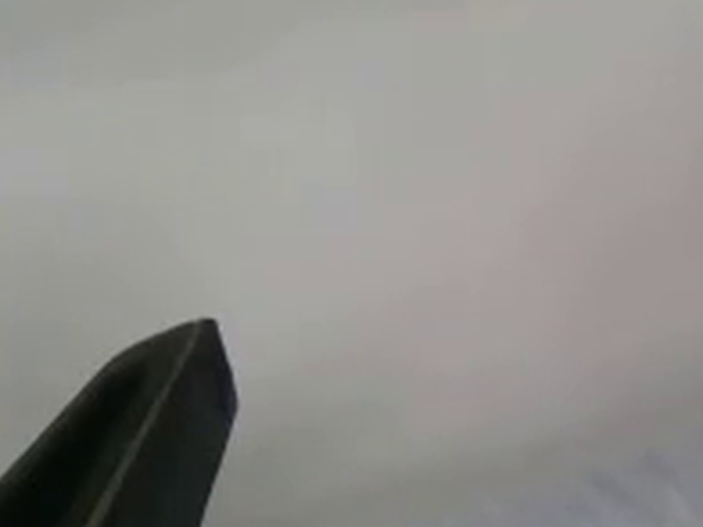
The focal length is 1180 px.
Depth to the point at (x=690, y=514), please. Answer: 68.9 cm
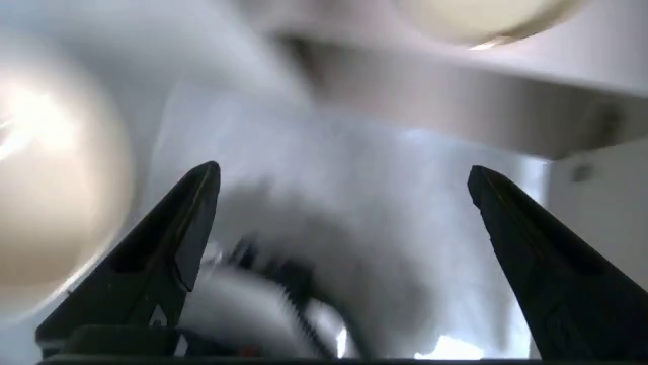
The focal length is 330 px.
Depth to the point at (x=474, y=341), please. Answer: 62.8 cm
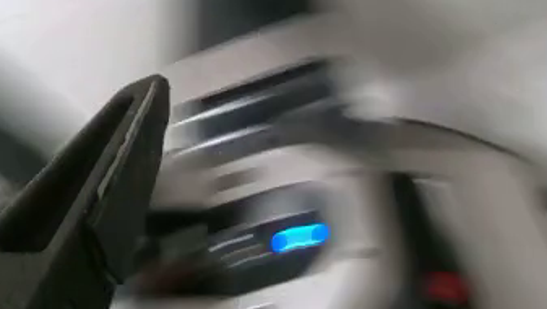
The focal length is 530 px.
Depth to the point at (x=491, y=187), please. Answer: 62.2 cm
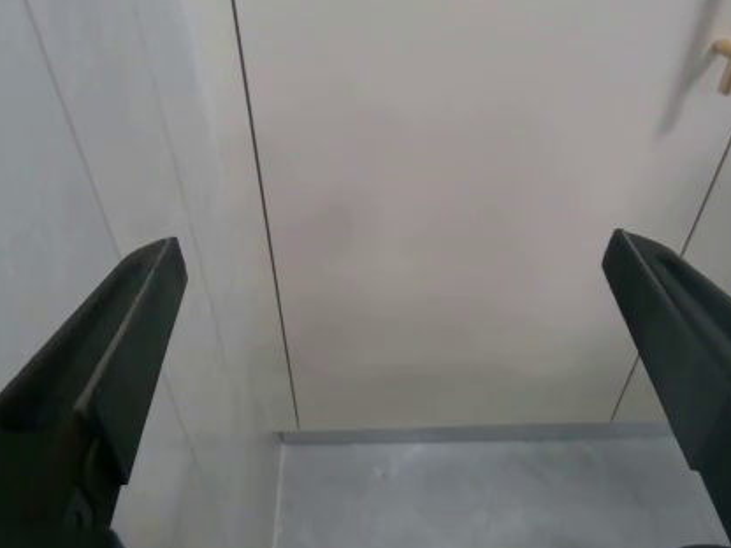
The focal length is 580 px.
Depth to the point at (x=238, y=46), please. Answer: 46.5 cm
